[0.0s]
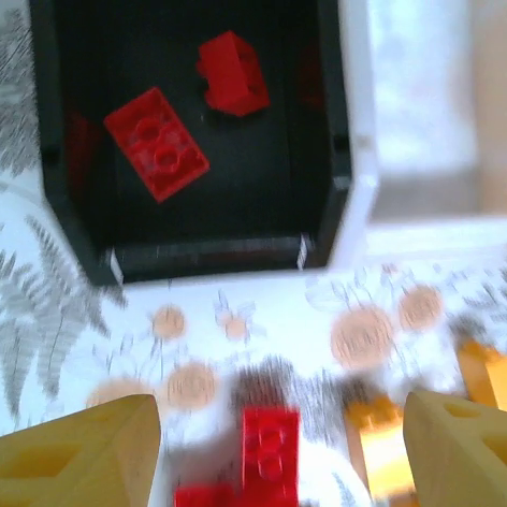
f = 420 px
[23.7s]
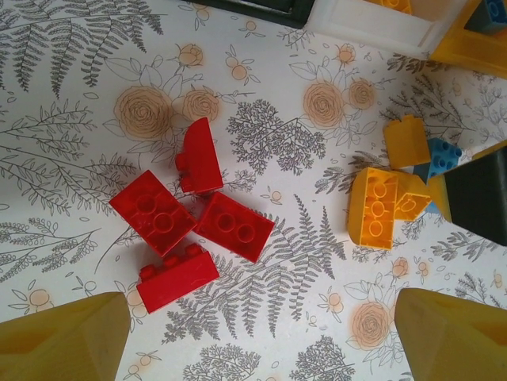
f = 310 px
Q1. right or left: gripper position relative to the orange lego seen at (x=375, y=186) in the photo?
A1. left

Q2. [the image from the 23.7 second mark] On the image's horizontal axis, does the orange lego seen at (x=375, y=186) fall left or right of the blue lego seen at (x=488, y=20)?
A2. left

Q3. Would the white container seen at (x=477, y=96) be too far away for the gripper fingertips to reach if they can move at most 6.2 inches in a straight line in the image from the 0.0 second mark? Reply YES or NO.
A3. YES

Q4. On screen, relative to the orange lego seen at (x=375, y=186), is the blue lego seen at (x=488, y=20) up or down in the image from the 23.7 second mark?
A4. up

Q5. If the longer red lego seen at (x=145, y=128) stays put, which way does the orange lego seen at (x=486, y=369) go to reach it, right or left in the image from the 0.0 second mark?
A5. left

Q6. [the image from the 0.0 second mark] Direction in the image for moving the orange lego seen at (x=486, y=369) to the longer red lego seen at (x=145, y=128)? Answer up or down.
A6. up

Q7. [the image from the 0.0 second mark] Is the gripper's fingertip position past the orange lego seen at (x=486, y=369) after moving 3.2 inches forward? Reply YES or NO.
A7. NO

